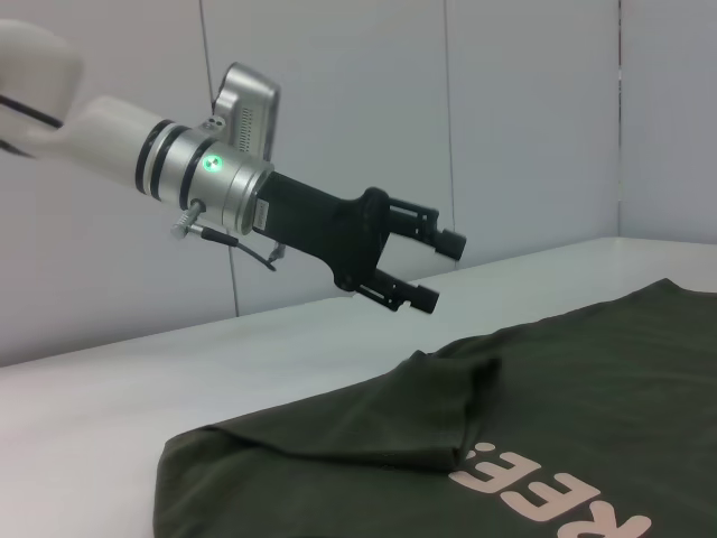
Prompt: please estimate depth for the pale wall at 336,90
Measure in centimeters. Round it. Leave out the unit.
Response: 95

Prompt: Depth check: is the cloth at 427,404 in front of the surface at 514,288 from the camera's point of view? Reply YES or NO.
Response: YES

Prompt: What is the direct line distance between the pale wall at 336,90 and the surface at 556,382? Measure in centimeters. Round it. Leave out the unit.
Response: 56

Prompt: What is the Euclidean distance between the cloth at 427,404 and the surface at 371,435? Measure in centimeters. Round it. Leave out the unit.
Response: 7

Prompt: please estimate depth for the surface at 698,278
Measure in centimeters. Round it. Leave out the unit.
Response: 90

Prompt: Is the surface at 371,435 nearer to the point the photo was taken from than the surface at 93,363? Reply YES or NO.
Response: YES

